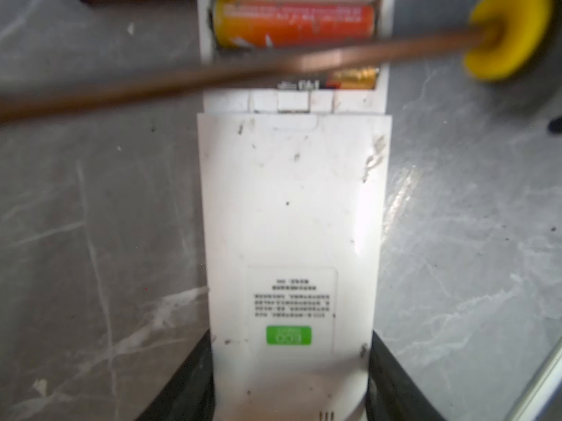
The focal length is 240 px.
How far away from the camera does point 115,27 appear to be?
0.256ft

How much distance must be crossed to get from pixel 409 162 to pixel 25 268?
150mm

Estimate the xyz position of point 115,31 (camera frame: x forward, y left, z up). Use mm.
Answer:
(78, 54, 55)

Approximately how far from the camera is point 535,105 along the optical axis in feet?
0.266

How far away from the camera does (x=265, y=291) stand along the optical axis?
0.245 feet

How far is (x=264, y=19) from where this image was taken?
0.200ft

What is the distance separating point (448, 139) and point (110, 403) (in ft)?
0.561

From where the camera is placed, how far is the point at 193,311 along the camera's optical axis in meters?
0.098

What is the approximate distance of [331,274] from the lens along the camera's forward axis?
72mm

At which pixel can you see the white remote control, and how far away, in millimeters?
(291,218), 70 millimeters

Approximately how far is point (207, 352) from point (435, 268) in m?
0.091

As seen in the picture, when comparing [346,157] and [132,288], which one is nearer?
[346,157]

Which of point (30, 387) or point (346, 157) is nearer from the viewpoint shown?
point (346, 157)

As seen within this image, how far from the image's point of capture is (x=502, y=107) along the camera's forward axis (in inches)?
3.21

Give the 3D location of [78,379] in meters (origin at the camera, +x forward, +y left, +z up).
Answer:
(0.104, 0.085, -0.067)

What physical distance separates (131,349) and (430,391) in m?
0.131

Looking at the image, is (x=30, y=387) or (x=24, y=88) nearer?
(x=24, y=88)

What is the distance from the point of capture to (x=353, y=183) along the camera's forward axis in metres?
0.067
